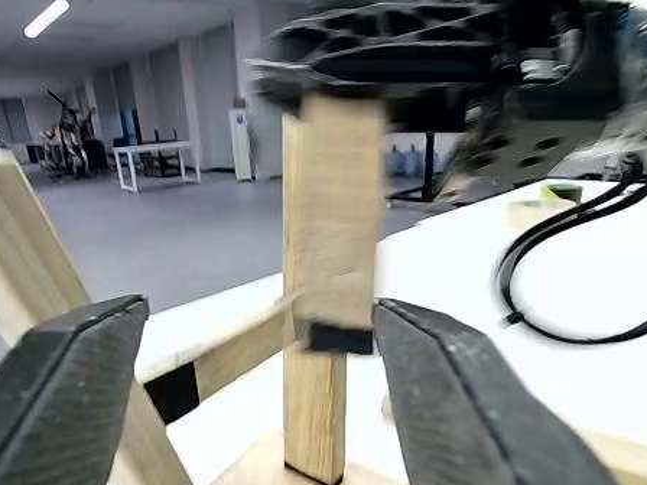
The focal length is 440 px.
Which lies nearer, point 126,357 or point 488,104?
point 126,357

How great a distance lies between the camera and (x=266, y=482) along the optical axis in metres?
0.254

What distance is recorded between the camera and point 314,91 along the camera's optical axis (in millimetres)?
133

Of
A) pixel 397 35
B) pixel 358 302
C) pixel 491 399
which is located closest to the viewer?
pixel 491 399

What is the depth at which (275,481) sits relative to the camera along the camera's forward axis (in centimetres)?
25.6

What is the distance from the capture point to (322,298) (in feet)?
0.377

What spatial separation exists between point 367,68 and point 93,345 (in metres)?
0.108

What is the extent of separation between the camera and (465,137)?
6.54 inches

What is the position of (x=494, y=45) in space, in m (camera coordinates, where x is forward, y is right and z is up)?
(0.155, 0.054, 0.062)

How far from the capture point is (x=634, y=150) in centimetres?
20.6

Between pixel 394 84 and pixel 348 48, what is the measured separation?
18mm

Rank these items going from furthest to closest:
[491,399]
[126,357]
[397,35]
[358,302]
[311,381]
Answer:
1. [311,381]
2. [397,35]
3. [358,302]
4. [126,357]
5. [491,399]

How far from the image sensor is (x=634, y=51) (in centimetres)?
17.1

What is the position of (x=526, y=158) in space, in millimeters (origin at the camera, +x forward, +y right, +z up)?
(177, 74, 30)

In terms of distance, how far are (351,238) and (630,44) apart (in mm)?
126

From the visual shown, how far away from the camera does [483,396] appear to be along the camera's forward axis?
63mm

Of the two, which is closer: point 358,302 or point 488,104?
point 358,302

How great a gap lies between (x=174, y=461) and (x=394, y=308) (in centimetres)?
11.2

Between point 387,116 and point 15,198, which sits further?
point 387,116

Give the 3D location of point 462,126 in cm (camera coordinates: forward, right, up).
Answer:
(16.4, 4.7, 3.9)

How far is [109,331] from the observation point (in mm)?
77

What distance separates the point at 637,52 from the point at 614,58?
0.018 m

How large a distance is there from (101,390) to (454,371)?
5.9cm
